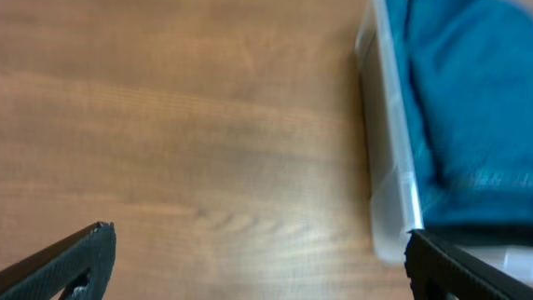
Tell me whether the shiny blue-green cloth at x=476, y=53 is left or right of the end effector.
Right
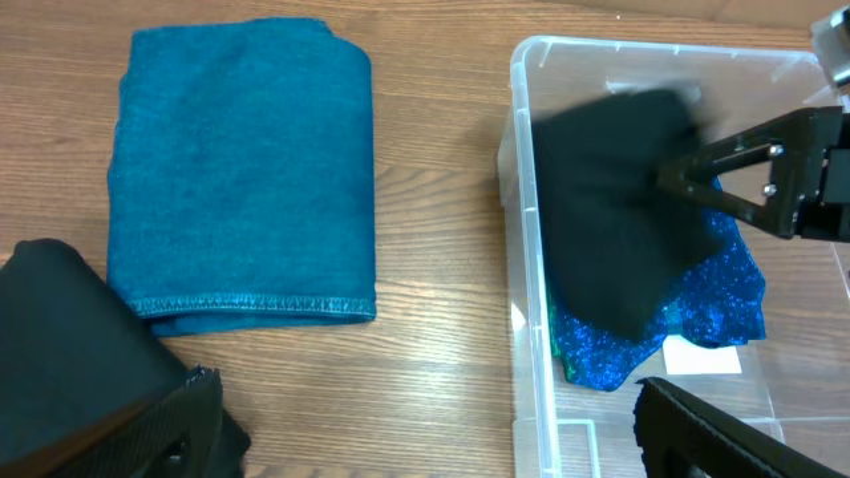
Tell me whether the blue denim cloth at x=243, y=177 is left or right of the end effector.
Left
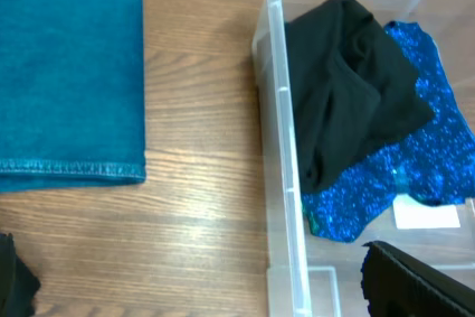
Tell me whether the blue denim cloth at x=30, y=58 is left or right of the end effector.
Left
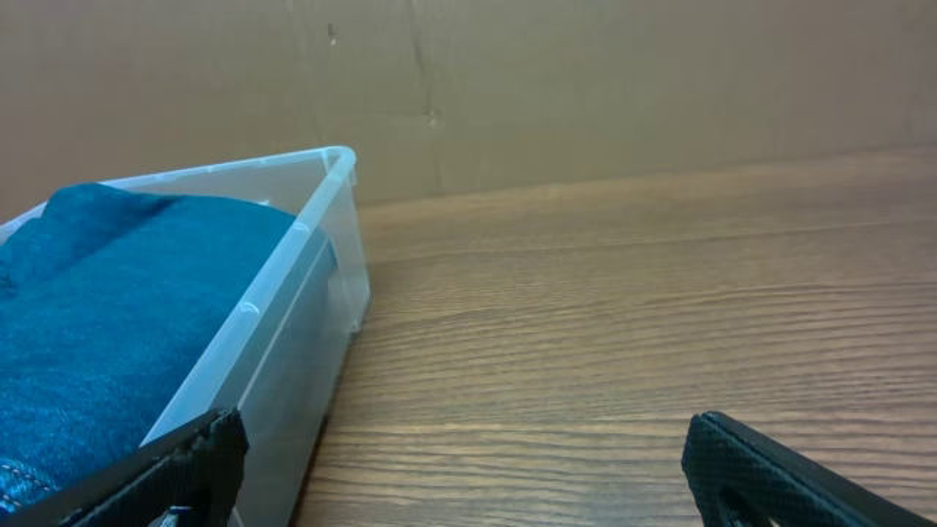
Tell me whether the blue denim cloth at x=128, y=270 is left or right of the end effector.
Left
